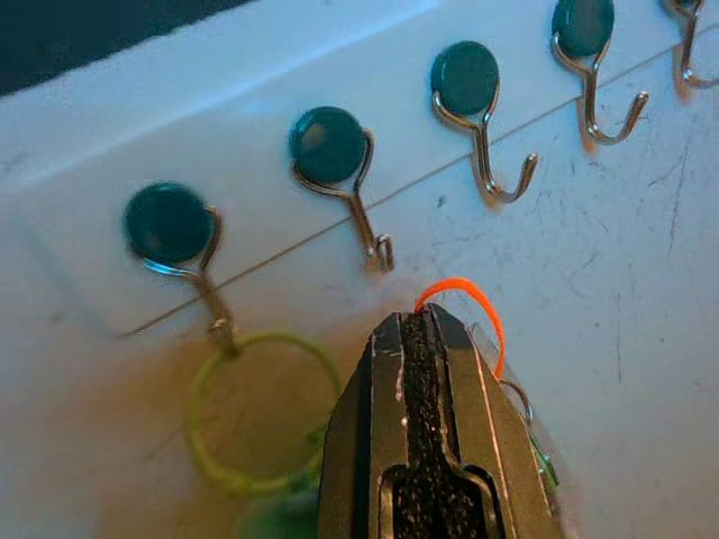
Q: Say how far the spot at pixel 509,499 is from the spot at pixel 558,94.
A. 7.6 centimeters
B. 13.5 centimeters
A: B
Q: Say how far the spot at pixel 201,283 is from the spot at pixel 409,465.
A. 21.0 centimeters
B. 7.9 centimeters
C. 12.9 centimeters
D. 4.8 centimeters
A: B
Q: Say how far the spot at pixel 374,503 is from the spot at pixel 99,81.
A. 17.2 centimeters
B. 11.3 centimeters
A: B
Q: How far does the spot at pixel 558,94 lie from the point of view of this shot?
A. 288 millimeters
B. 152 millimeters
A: B
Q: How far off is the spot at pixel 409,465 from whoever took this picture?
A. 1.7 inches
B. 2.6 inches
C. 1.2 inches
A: B
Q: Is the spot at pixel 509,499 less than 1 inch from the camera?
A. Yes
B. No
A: B
